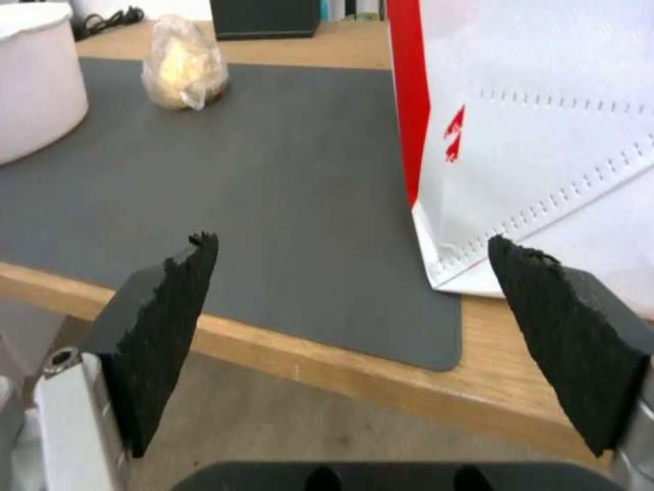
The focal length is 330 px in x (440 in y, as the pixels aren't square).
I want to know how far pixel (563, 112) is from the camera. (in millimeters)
157 millimeters
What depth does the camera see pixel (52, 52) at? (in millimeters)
369 millimeters
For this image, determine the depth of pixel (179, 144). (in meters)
0.390 meters
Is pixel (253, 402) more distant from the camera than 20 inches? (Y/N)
Y
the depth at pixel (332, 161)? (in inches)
13.5 inches
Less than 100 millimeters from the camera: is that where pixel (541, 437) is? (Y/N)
N
